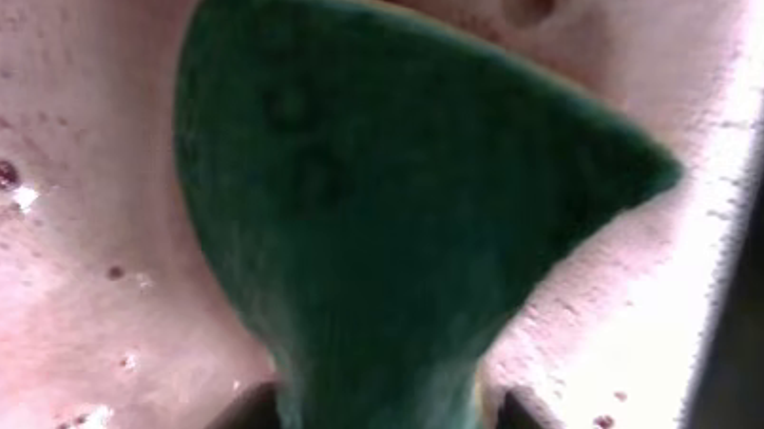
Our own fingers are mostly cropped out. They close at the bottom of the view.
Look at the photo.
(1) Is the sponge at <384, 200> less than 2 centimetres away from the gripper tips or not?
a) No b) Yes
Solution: a)
